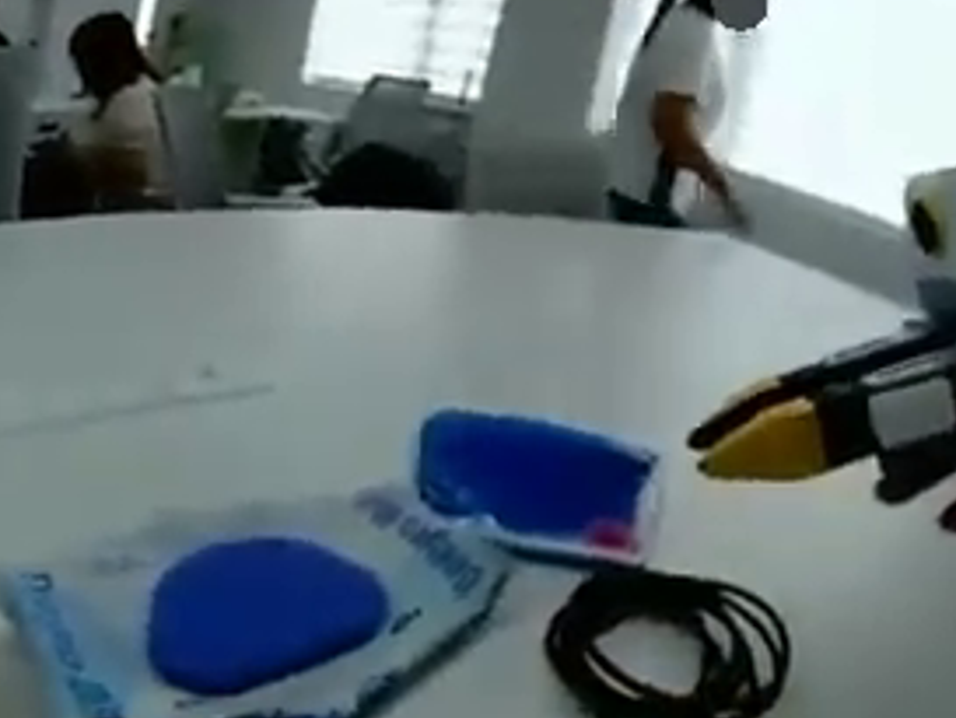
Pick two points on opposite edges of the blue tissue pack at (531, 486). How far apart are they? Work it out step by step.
Real span ≈ 14.1 cm
Endpoints: (417, 463), (654, 511)
Apparent span = √((654 - 417)² + (511 - 463)²) = 242 px
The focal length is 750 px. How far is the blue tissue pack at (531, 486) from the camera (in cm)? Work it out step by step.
Distance from the camera = focal length · real span / apparent span = 750 · 14.1 / 242 = 43.7 cm
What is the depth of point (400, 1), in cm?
347.2
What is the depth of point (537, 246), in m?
1.060
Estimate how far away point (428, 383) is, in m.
0.558
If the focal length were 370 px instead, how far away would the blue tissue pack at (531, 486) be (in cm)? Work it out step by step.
Distance from the camera = focal length · real span / apparent span = 370 · 14.1 / 242 = 21.6 cm
